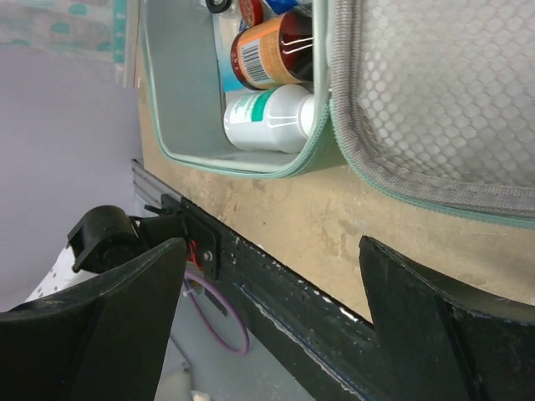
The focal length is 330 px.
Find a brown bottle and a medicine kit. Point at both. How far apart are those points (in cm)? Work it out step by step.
Brown bottle: pixel (272, 52), depth ≈ 20.1 cm
Medicine kit: pixel (422, 83), depth ≈ 10.1 cm
Offset in the image plane ≈ 7.4 cm
Depth offset = 20.1 - 10.1 = 10.0 cm
Total distance = sqrt(offset in the image plane^2 + depth offset^2) = sqrt(7.4^2 + 10.0^2) = 12.4 cm
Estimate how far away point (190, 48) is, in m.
0.303
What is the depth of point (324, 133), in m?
0.141
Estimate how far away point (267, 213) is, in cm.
33.0
